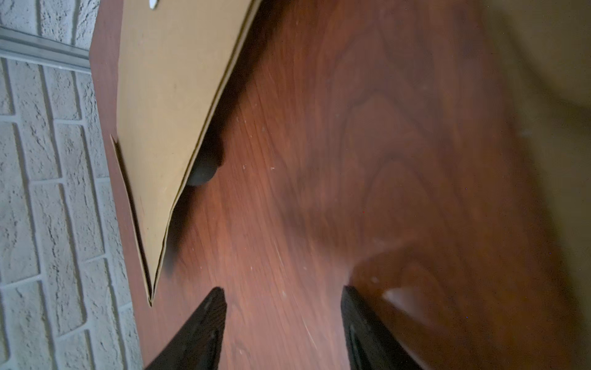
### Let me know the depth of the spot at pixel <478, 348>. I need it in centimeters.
7 cm.

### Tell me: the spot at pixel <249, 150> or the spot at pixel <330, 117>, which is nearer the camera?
The spot at pixel <330, 117>, I think.

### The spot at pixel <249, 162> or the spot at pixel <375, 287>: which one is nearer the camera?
The spot at pixel <375, 287> is closer to the camera.

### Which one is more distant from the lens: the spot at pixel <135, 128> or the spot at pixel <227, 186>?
The spot at pixel <135, 128> is the farther one.

